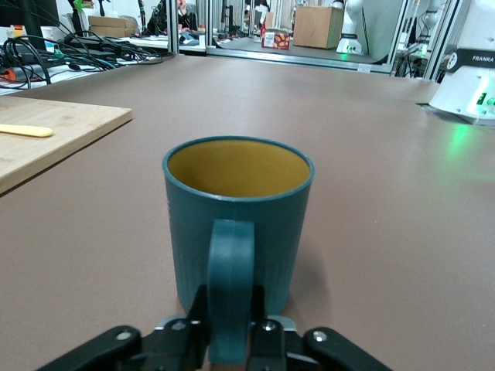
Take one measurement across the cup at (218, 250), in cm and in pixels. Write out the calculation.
True size ~ 6.9 cm
Edge pixels: (173, 256), (298, 241)
Size in the image = sqrt((298 - 173)**2 + (256 - 241)**2) = 126 px
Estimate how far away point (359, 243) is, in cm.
25.5
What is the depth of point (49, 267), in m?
0.206
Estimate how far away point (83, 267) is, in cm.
20.9
